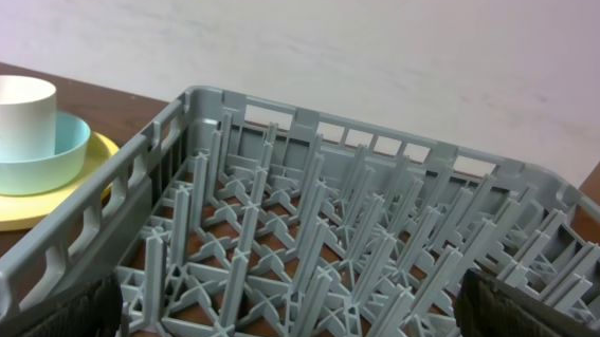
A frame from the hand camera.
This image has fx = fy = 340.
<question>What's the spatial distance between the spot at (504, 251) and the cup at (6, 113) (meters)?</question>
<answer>0.551 meters</answer>
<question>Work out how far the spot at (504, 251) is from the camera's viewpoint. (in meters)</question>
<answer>0.432 meters</answer>
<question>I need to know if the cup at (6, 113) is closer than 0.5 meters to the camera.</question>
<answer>Yes</answer>
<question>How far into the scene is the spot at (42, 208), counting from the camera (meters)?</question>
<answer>0.305 meters</answer>
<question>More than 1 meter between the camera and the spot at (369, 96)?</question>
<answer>No</answer>
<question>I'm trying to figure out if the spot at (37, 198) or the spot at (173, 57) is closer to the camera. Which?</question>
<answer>The spot at (37, 198)</answer>
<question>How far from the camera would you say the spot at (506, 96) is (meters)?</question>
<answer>0.585 meters</answer>
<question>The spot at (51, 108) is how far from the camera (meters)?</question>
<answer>0.321 meters</answer>
